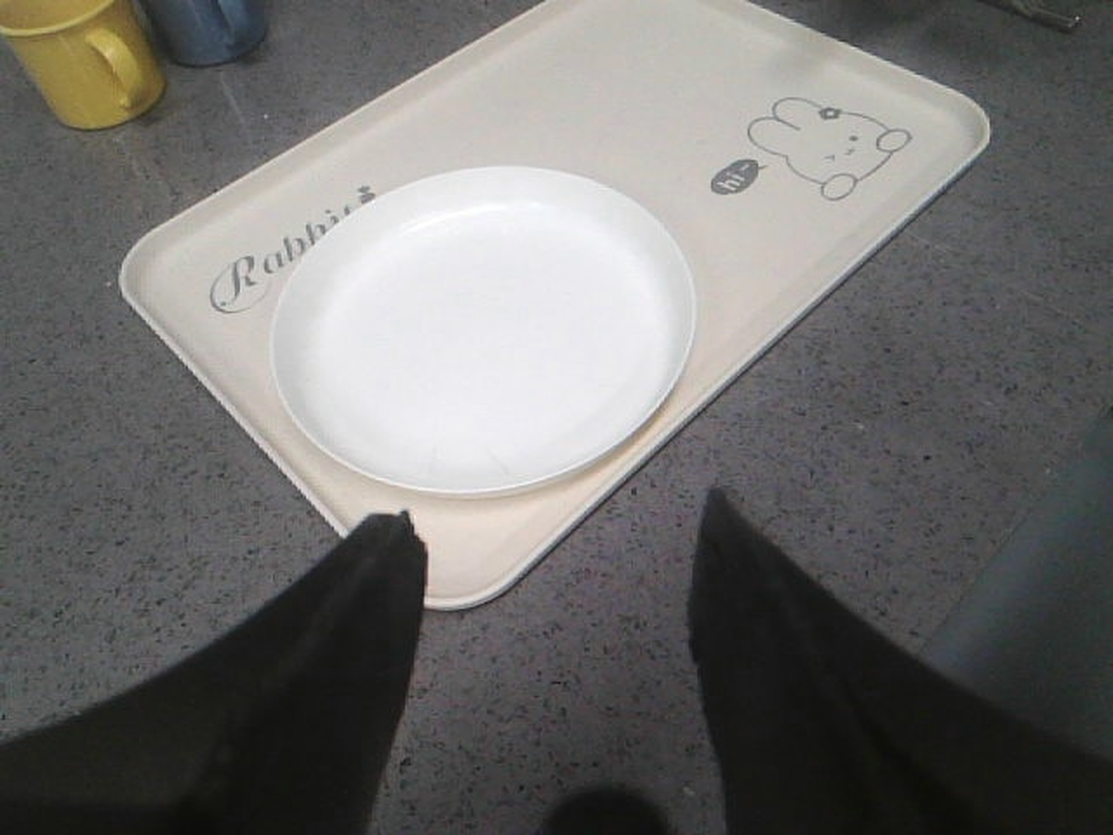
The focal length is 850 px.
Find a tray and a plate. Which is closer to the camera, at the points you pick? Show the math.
Tray: pixel (783, 148), depth ≈ 44.9 cm
Plate: pixel (489, 326), depth ≈ 38.5 cm
Comparison: 38.5 < 44.9
Closer to the camera: plate
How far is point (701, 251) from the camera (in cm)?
40.9
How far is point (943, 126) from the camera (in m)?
0.449
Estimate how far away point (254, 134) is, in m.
0.491
